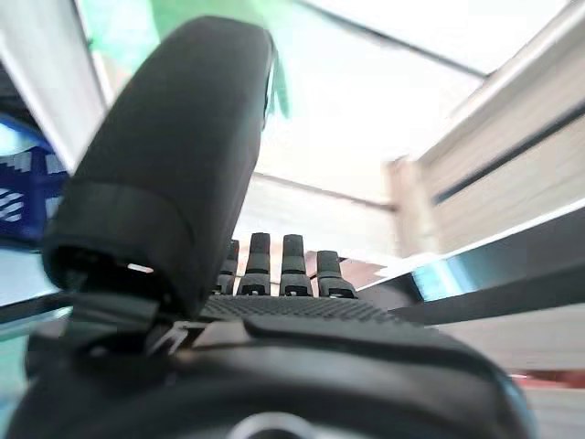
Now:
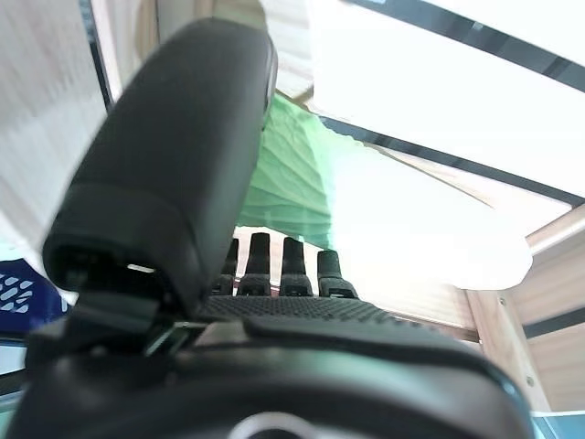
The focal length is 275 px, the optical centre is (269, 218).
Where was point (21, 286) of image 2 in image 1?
[10, 197]
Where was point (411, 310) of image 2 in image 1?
[345, 187]
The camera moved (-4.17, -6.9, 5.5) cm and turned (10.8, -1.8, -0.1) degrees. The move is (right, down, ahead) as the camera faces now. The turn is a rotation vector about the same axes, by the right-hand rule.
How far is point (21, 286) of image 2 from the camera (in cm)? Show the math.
Same point in image 1: (10, 197)
Lens distortion: small
With the camera's turn undone = (10, 197) rotated by (-10.8, 1.8, 0.1) degrees = (25, 248)
Disparity in y = 248 - 286 = -38 px
Pixels from centre = 248 - 218 = 30 px
Depth = (focal length × move down - pixels from centre × move ahead) / disparity = (275 × (-6.9) - 30 × 5.5) / (-38) = (-1897.5 - 165) / (-38) = -2062.5 / (-38) = 54.3 cm
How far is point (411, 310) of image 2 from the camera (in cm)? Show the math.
Same point in image 1: (345, 187)
Lens distortion: small
With the camera's turn undone = (345, 187) rotated by (-10.8, 1.8, 0.1) degrees = (354, 239)
Disparity in y = 239 - 310 = -71 px
Pixels from centre = 239 - 218 = 21 px
Depth = (focal length × move down - pixels from centre × move ahead) / disparity = (275 × (-6.9) - 21 × 5.5) / (-71) = (-1897.5 - 115.5) / (-71) = -2013 / (-71) = 28.4 cm
